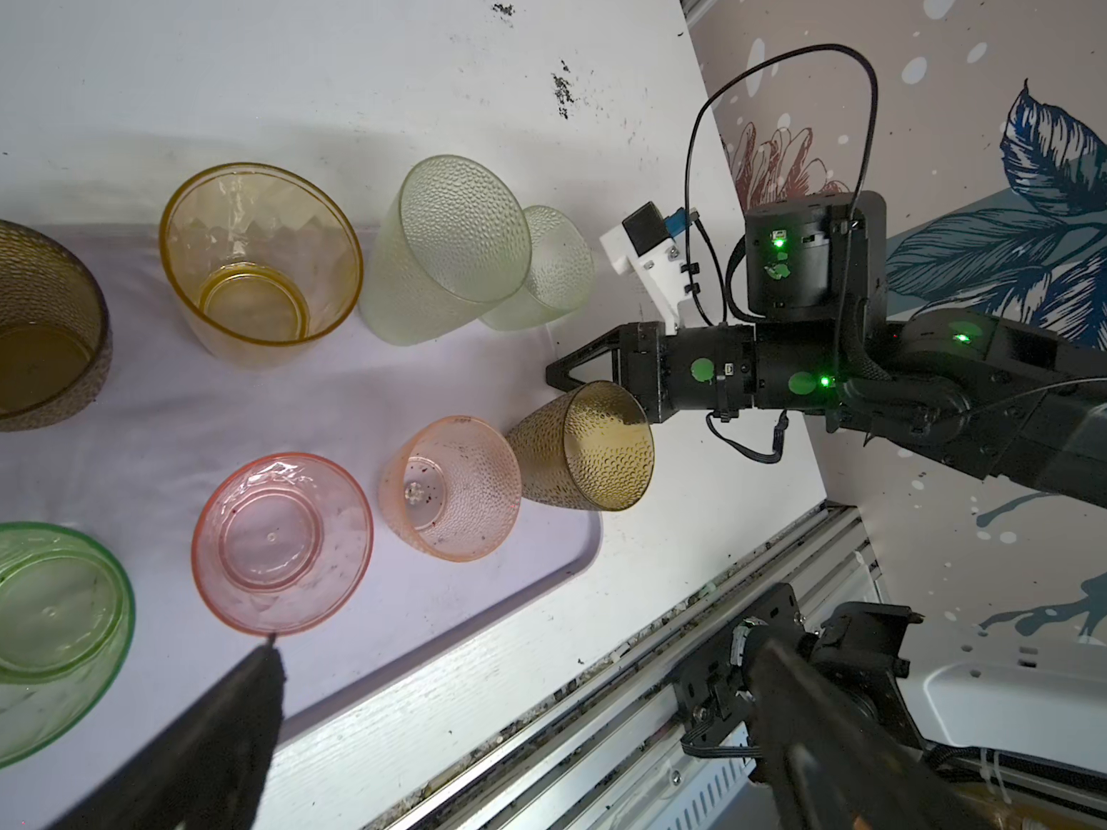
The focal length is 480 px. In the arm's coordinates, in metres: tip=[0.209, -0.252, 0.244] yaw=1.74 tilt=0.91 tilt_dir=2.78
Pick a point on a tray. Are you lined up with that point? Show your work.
Tray: pixel (121, 472)
Going straight down, the gripper lands at: (300, 590)
Error right in the picture ≈ -0.089 m
Error up in the picture ≈ 0.056 m
Picture right, in the arm's axes = (cos(yaw), sin(yaw)) = (cos(1.74), sin(1.74)) = (-0.168, 0.986)
Picture up, in the arm's axes = (-sin(yaw), cos(yaw)) = (-0.986, -0.168)
Move = error right · picture right + error up · picture up = -0.089 · (-0.168, 0.986) + 0.056 · (-0.986, -0.168) = (-0.040, -0.097) m
New position = tip + move = (0.209, -0.252) + (-0.040, -0.097) = (0.169, -0.349) m
Length of the move = √((-0.040)² + (-0.097)²) = 0.105 m
Lined up (within 0.02 m)? 0.105 ≥ 0.02, so no
